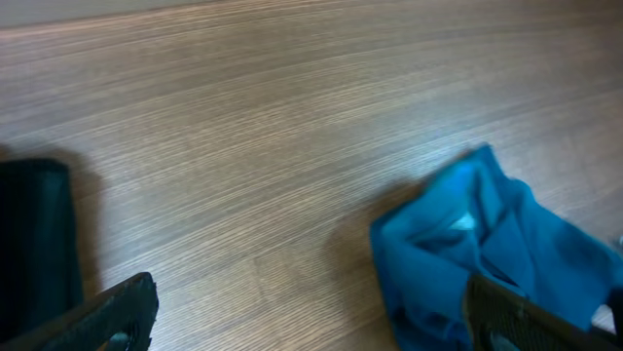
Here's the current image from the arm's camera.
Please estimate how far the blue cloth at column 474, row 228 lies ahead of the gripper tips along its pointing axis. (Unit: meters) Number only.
0.228
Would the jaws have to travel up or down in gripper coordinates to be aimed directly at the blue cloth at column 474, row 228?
down
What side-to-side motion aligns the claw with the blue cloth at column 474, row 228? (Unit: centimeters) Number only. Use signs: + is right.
18.7
